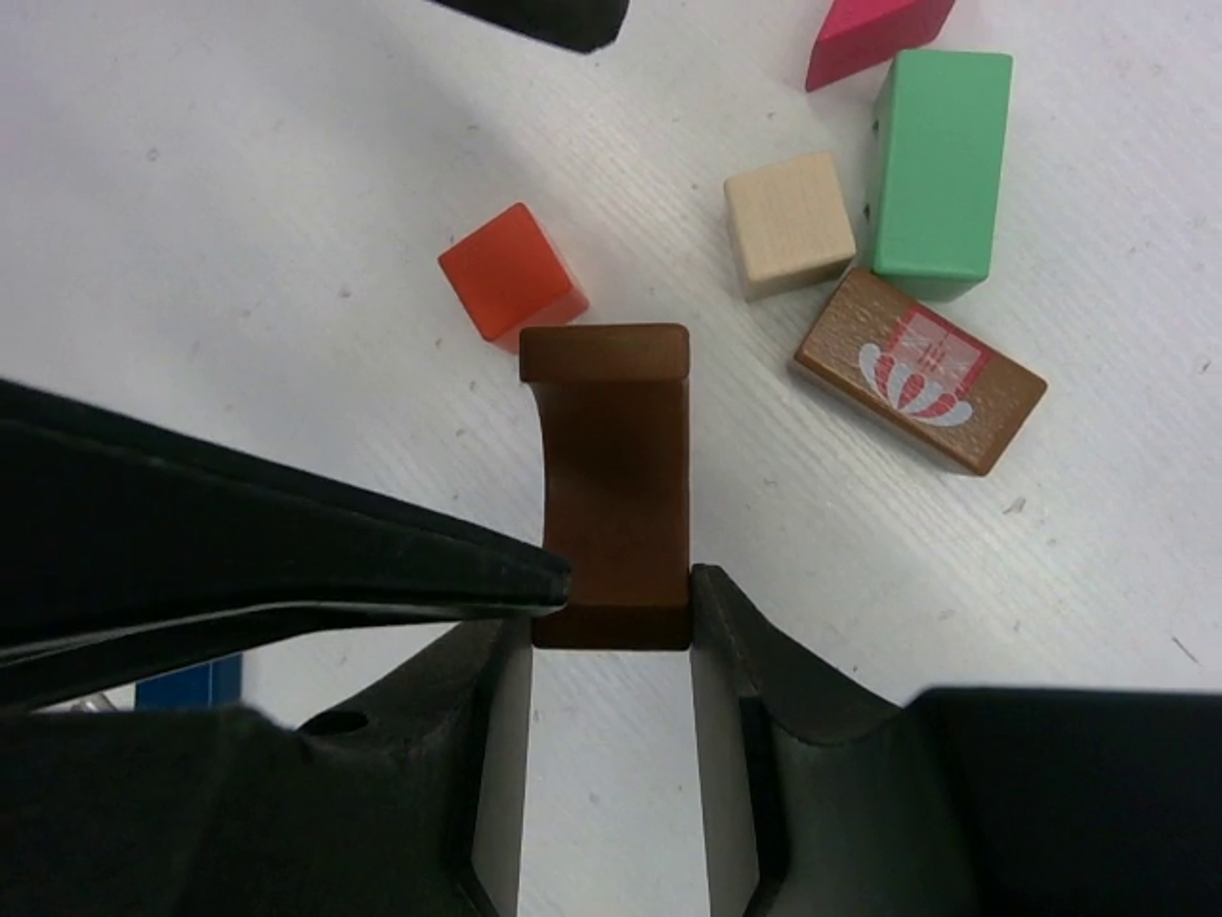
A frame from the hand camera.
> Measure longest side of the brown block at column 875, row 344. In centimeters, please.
5.8 cm
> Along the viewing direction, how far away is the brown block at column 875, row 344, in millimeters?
195 mm
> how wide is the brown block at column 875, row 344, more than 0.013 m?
yes
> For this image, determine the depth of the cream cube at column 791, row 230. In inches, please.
7.7 in
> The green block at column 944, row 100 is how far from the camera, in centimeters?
19.0 cm
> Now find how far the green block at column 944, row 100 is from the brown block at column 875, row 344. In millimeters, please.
64 mm
